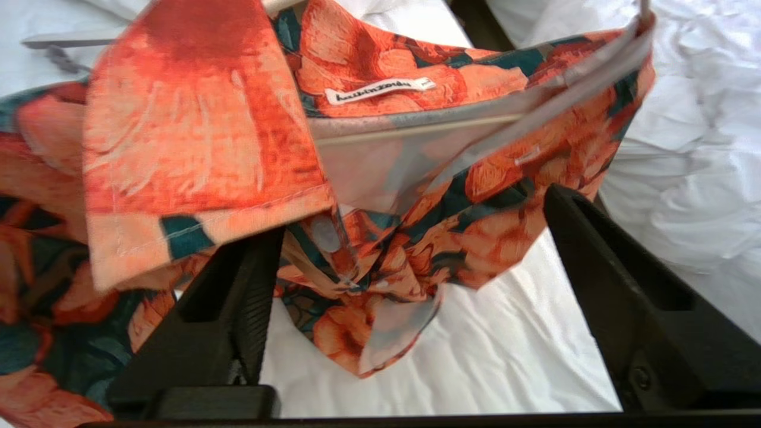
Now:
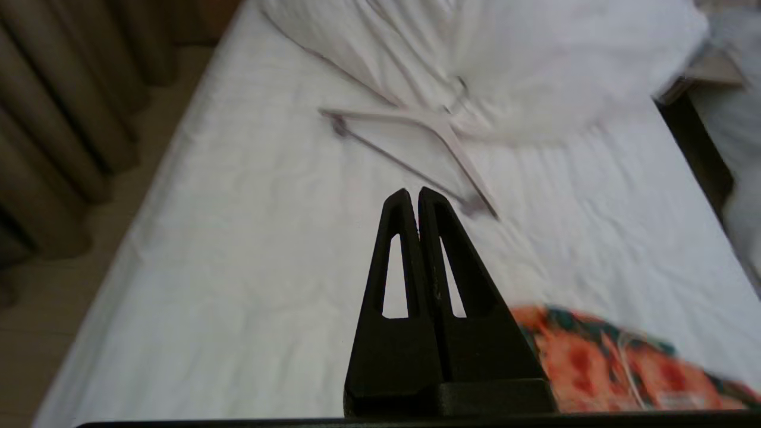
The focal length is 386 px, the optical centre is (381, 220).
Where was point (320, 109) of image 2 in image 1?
[25, 41]
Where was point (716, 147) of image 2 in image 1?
[502, 29]
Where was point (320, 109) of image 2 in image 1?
[25, 42]
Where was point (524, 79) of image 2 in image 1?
out of view
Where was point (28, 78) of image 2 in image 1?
out of view
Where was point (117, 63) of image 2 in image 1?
out of view
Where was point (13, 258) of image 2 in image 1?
out of view
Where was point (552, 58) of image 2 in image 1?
out of view
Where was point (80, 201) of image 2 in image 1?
out of view
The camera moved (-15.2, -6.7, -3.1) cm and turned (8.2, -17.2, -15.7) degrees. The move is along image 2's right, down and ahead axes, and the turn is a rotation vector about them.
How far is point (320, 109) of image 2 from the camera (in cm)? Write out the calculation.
Same point in image 1: (25, 41)
Lens distortion: small
With the camera's turn undone = (25, 41) rotated by (-8.2, 17.2, 15.7) degrees = (247, 72)
Shift in x = 247 - 320 = -73 px
Pixels from centre = 247 - 381 = -134 px
Depth = (focal length * move right - pixels from centre * move ahead) / shift = (386 * (-15.2) - (-134) * (-3.1)) / (-73) = (-5867.2 - 415.4) / (-73) = -6282.6 / (-73) = 86.1 cm
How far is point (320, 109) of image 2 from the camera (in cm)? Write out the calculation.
Same point in image 1: (25, 42)
Lens distortion: small
With the camera's turn undone = (25, 42) rotated by (-8.2, 17.2, 15.7) degrees = (247, 73)
Shift in x = 247 - 320 = -73 px
Pixels from centre = 247 - 381 = -134 px
Depth = (focal length * move right - pixels from centre * move ahead) / shift = (386 * (-15.2) - (-134) * (-3.1)) / (-73) = (-5867.2 - 415.4) / (-73) = -6282.6 / (-73) = 86.1 cm
